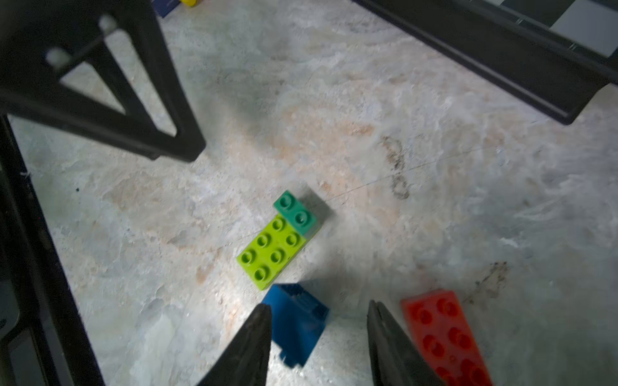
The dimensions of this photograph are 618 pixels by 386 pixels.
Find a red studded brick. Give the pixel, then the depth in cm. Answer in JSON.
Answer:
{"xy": [441, 330], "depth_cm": 13.0}

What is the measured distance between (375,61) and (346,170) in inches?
4.54

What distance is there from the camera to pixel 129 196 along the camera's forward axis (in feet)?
0.648

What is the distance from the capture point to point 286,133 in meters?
0.200

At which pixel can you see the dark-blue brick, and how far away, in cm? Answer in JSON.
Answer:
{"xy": [296, 321], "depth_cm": 11.4}

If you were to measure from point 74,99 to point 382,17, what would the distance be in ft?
0.895

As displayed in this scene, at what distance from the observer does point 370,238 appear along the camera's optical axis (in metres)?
0.164

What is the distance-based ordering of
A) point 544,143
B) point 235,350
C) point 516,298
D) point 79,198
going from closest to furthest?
point 235,350 → point 516,298 → point 544,143 → point 79,198

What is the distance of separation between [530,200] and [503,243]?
39 mm

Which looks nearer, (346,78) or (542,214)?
(542,214)

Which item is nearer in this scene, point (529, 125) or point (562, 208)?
point (562, 208)

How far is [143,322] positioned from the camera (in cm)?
16.4

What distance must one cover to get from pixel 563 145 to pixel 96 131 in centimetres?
30.4

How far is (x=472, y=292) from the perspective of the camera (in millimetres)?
147

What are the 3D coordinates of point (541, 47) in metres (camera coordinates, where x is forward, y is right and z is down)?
(0.167, 0.175, -0.104)

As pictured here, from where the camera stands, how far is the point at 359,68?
217mm

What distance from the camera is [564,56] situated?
16.1 cm

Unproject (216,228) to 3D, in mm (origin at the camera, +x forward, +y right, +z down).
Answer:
(180, -81, 29)

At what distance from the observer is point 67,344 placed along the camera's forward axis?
0.171 metres

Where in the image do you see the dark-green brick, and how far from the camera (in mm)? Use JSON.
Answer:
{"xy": [296, 210], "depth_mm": 150}
